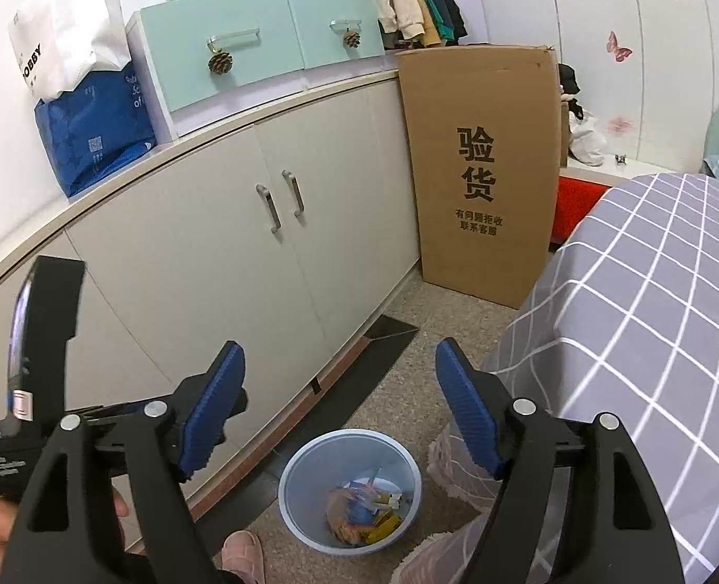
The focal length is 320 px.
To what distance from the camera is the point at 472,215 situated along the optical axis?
932 mm

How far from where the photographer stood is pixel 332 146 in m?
0.68

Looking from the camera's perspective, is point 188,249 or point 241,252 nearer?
point 188,249

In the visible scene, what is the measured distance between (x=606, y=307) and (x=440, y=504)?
0.71 metres

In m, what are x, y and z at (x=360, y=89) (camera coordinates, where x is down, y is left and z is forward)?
(-0.505, -0.009, 0.690)

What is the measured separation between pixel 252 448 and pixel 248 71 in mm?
941

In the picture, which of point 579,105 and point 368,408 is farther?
point 579,105

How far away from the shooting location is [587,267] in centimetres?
15.1

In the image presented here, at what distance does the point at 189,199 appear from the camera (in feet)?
1.51

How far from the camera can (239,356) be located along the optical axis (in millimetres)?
108

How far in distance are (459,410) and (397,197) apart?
94.4 cm

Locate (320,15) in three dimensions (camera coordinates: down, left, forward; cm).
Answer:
(-71.1, 9.1, 59.9)

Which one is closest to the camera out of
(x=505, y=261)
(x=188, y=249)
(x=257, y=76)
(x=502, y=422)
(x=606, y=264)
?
(x=502, y=422)

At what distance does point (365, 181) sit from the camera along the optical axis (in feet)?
2.69

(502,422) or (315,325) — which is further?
(315,325)

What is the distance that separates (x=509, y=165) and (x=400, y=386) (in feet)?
2.29

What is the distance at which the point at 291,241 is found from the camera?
2.227 feet

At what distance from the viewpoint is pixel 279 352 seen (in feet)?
2.48

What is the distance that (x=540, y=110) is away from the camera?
23.87 inches

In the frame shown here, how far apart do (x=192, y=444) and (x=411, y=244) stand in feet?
3.66

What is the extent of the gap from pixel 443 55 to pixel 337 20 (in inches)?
12.24

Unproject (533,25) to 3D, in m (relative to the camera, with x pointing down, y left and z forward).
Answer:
(-1.089, -0.770, 0.844)

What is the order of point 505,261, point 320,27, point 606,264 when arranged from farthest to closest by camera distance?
point 505,261 > point 320,27 > point 606,264
